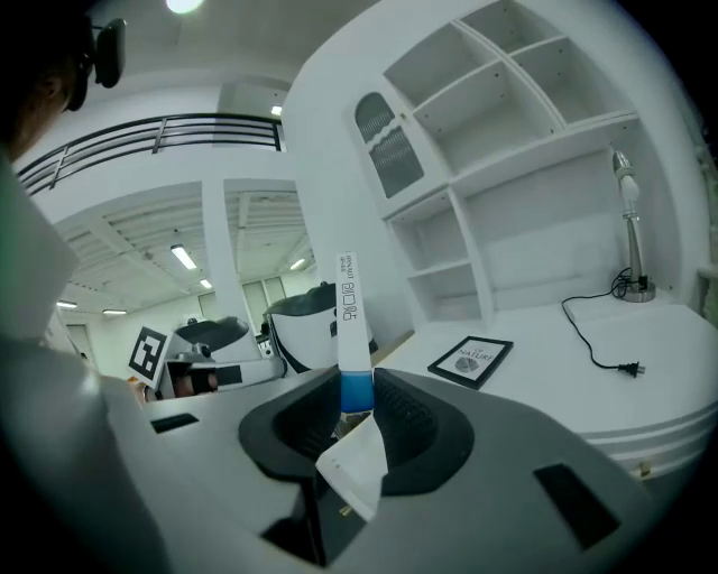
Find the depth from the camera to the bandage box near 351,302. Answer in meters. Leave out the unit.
0.129
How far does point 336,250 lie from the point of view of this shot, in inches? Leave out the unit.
55.2
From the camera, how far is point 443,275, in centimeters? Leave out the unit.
77.4
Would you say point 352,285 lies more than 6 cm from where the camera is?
yes
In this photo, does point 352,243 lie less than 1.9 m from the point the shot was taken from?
yes
